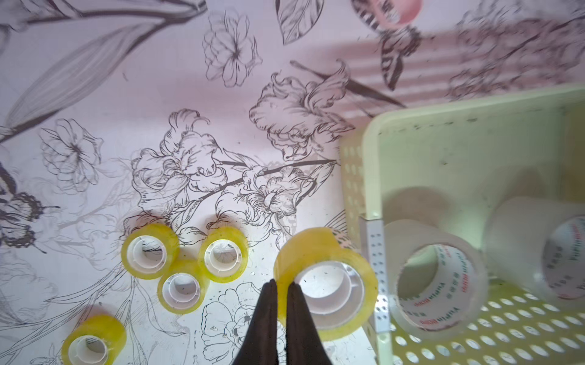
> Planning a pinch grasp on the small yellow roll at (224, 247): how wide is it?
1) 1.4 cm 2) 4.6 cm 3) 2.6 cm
2
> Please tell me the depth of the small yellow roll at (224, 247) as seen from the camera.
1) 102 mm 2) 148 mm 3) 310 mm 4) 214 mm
4
